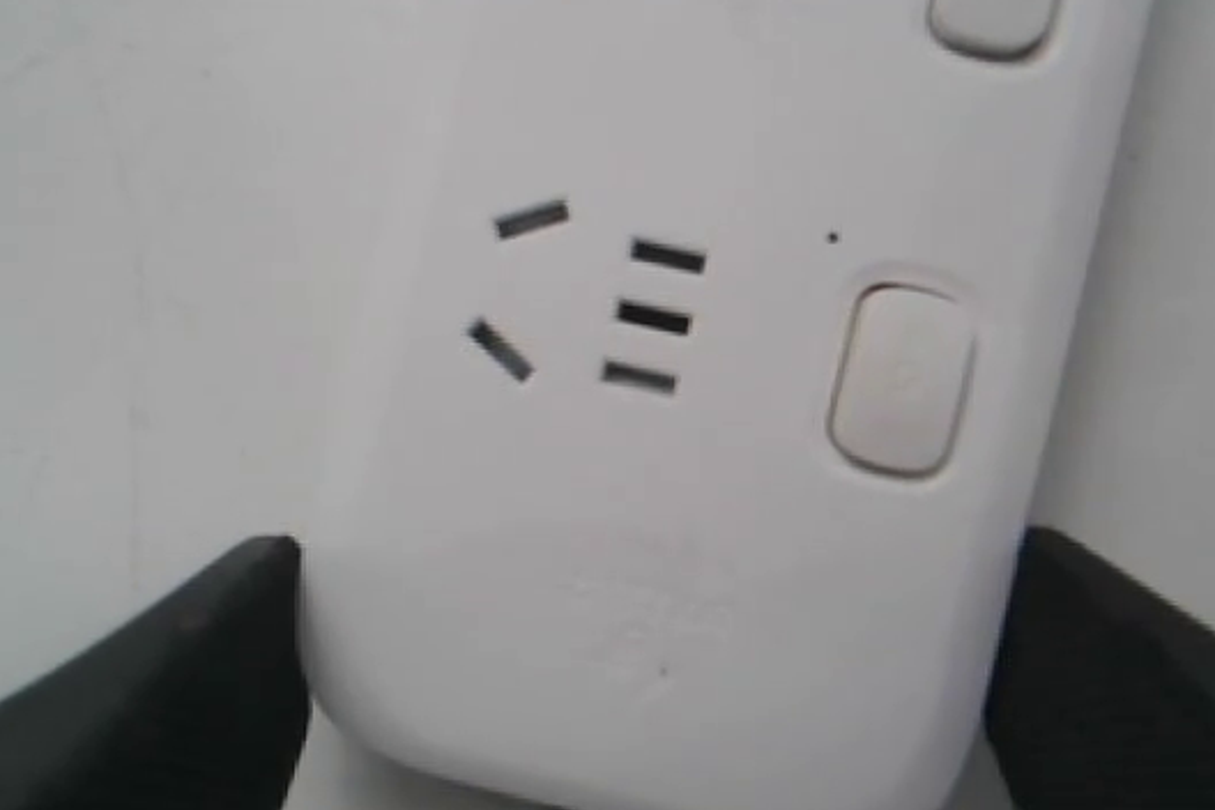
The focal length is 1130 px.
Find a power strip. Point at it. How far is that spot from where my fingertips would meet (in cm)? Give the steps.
Where the fingertips would meet: at (655, 660), depth ≈ 12.0 cm
Power strip: at (698, 408), depth ≈ 10.9 cm
Ahead = object depth − fingertip depth = 10.9 − 12.0 = -1.1 cm
Right of the fingertips ≈ 0.4 cm
Down from the fingertips ≈ -2.7 cm
Total distance = √(ahead² + right² + down²) = √((-1.1)² + 0.4² + (-2.7)²) = 2.9 cm
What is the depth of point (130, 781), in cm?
8.2
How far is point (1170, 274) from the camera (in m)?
0.143
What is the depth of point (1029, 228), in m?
0.110
